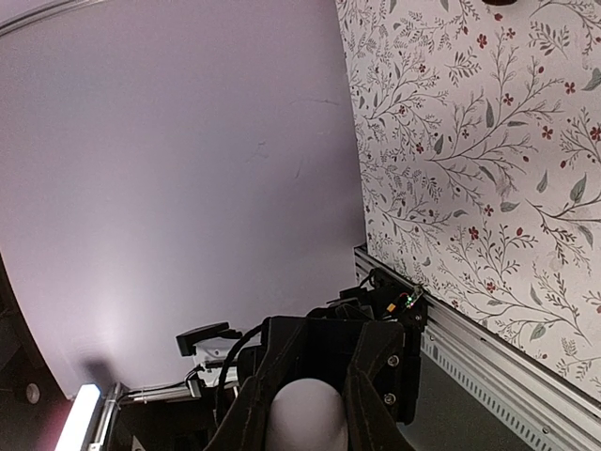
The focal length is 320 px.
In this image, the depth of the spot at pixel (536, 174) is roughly 27.5cm.
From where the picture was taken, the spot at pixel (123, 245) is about 66.7cm away.
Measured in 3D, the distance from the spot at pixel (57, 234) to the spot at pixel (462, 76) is 85.9cm.
